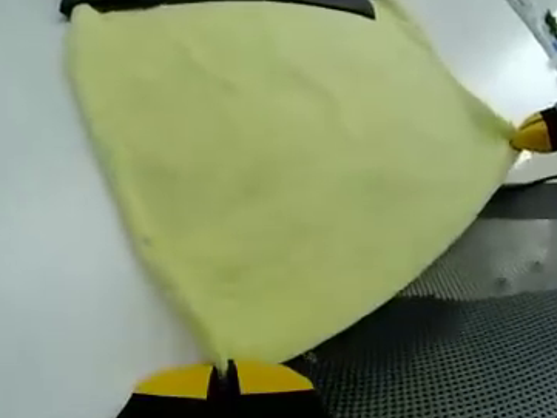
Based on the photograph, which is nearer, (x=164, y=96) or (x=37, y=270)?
(x=37, y=270)

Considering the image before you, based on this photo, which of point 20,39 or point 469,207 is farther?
point 469,207

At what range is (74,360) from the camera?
10.7 centimetres

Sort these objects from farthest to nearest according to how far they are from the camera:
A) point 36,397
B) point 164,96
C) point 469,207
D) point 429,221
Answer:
1. point 469,207
2. point 429,221
3. point 164,96
4. point 36,397

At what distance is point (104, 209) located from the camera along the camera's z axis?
13.3 cm

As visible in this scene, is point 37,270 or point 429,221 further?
point 429,221

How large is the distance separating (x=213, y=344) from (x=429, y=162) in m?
0.20

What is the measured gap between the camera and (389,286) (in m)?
0.18

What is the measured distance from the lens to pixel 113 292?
0.406 ft

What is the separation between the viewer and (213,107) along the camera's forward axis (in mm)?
173

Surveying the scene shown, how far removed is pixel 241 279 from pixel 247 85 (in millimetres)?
115

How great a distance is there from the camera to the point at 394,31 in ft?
0.97

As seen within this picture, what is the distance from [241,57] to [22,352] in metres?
0.20

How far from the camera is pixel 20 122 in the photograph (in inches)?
4.98

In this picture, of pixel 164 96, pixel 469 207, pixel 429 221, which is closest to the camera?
pixel 164 96

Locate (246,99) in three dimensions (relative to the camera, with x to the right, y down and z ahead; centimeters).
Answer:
(-1.7, -6.4, 18.3)

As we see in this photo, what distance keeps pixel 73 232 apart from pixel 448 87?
1.166ft

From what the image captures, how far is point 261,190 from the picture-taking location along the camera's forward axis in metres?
0.17

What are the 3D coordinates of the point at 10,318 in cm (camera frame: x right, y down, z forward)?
(-11.3, 4.8, 10.0)

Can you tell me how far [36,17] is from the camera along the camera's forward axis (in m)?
0.15

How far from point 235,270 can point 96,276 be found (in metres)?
0.06

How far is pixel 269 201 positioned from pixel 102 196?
0.08 m

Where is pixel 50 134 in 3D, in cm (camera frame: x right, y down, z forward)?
(-11.2, -3.9, 13.2)
